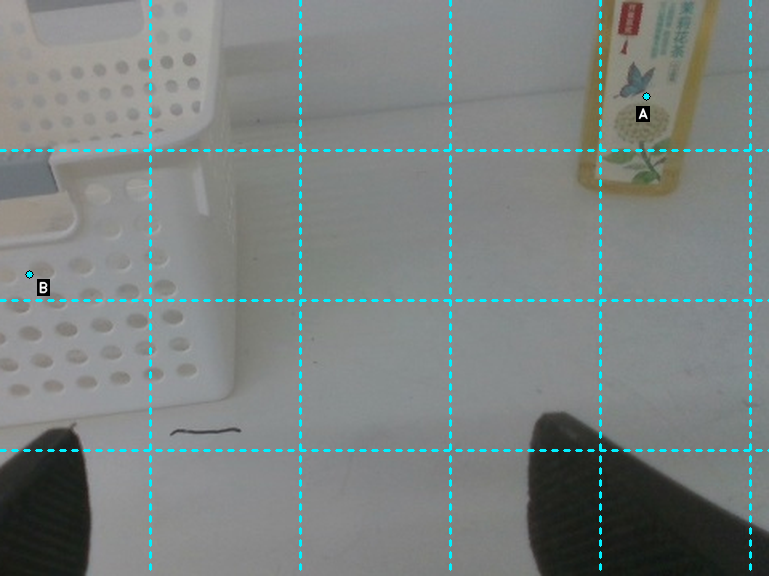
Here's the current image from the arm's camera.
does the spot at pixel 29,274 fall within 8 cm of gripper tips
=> No.
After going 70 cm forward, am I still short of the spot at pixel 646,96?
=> No.
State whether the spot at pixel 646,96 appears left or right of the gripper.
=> right
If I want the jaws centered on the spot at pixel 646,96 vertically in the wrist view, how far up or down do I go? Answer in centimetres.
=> up 2.7
